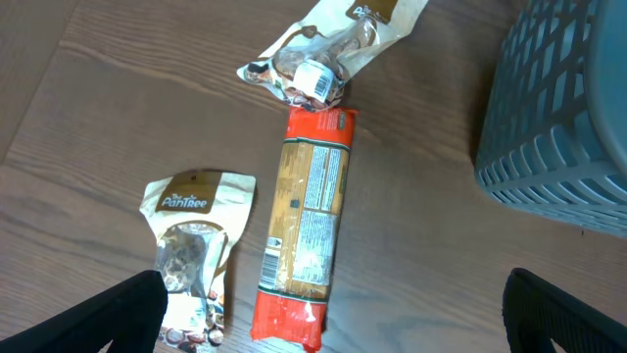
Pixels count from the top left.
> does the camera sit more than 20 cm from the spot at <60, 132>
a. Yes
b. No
a.
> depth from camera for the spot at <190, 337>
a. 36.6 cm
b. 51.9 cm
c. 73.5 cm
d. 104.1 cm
a.
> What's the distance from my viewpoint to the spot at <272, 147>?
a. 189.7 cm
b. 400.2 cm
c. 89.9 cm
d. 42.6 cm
d.
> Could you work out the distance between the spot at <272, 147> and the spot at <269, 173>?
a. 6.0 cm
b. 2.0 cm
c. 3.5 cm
c.
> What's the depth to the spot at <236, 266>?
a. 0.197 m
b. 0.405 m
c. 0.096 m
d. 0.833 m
b.
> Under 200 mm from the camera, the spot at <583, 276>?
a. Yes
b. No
b.
